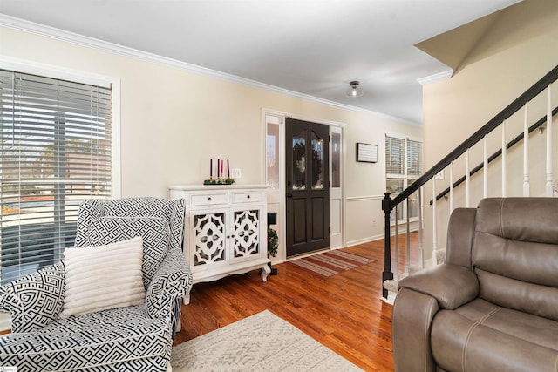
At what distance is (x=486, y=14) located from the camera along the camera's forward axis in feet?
6.64

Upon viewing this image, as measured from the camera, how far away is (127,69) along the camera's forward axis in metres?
2.52

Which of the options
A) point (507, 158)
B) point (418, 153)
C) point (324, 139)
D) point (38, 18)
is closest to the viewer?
point (38, 18)

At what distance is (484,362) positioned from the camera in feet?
3.41

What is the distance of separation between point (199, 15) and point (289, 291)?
2.58 m

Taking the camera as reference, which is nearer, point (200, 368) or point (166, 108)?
point (200, 368)

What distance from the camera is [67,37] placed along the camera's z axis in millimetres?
2217

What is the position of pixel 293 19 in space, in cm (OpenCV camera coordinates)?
(11, -128, 204)

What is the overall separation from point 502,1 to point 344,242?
3454mm

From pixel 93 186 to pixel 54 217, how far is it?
38 cm

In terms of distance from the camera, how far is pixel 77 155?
2299mm

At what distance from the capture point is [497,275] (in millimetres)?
1472

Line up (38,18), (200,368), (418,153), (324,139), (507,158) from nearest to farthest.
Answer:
1. (200,368)
2. (38,18)
3. (507,158)
4. (324,139)
5. (418,153)

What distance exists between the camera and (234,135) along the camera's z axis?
3.20 metres

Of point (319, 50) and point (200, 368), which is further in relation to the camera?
point (319, 50)

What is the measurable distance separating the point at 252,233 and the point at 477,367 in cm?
220

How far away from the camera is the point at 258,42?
238 cm

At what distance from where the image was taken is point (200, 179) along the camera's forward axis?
116 inches

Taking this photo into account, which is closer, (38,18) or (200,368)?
(200,368)

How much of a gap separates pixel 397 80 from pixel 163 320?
348cm

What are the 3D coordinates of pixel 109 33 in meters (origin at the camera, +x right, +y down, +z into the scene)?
(-1.43, -1.29, 2.23)

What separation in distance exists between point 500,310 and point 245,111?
2941 mm

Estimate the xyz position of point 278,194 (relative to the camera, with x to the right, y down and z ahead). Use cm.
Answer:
(-1, 12, 370)
